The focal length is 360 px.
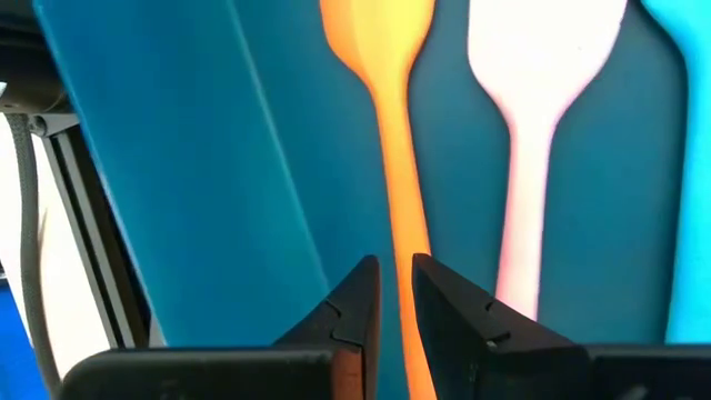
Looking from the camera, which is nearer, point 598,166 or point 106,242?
point 598,166

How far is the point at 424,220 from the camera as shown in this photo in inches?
5.29

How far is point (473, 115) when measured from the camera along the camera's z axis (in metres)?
0.121

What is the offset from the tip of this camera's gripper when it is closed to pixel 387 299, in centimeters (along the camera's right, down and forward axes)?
(0.1, 1.9, 3.2)

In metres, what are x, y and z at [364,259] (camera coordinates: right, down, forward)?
(0.002, 0.016, 0.101)

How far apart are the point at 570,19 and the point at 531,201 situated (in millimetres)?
54

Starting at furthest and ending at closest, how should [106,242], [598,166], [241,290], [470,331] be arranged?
1. [106,242]
2. [241,290]
3. [598,166]
4. [470,331]

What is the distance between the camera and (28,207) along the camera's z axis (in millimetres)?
233

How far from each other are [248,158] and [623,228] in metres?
0.132

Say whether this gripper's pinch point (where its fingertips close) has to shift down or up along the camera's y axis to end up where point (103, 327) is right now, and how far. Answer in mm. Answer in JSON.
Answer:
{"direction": "down", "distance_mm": 54}

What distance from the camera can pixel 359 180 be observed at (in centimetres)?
14.2

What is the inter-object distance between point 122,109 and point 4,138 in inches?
7.50

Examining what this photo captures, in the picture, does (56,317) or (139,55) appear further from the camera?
(56,317)

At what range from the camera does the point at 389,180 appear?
0.439 ft

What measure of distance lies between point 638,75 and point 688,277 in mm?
58

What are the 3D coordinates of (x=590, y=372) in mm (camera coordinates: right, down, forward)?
(23, 17, 36)

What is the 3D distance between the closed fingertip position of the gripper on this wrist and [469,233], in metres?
0.036

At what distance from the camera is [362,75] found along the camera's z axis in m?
0.131

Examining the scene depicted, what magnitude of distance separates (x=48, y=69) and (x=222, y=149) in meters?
0.057

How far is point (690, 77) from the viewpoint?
94 millimetres

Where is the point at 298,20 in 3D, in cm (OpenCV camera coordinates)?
(-2.3, -7.1, 13.8)

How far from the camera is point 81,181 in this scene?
0.628 ft

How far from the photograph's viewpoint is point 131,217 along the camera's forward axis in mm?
117

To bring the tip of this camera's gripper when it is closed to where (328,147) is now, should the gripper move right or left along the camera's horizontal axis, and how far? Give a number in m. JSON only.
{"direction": "left", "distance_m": 0.022}

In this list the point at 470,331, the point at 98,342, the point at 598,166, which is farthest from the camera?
the point at 98,342

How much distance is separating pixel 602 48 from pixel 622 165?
0.113 feet
